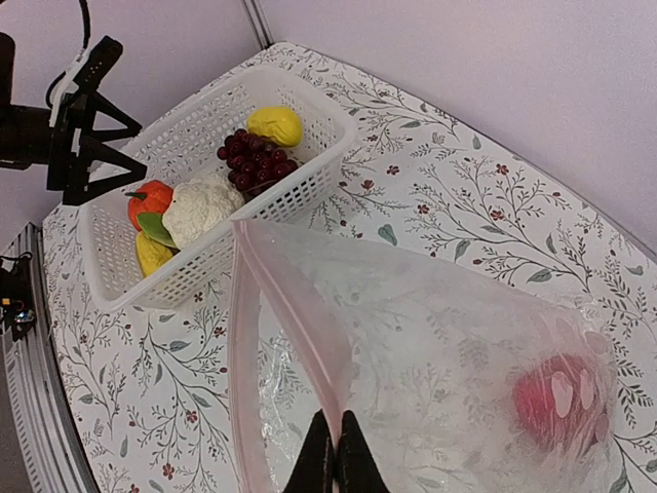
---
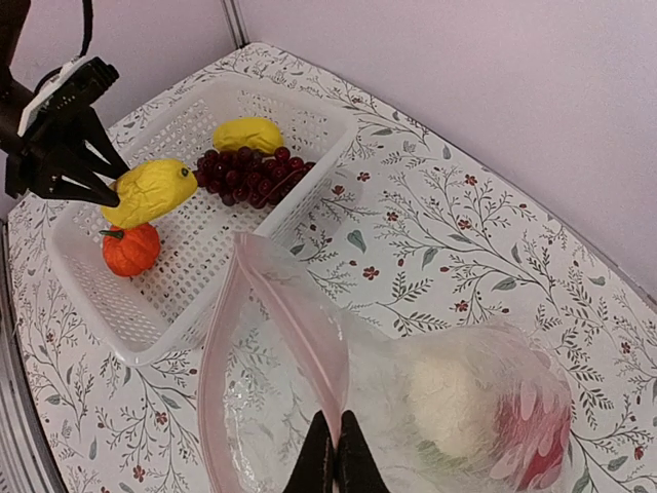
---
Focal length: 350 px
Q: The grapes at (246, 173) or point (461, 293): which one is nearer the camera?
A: point (461, 293)
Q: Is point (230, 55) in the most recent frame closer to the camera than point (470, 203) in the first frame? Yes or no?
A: No
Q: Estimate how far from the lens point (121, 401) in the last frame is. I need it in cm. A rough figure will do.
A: 33
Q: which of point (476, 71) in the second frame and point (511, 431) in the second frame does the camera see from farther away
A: point (476, 71) in the second frame
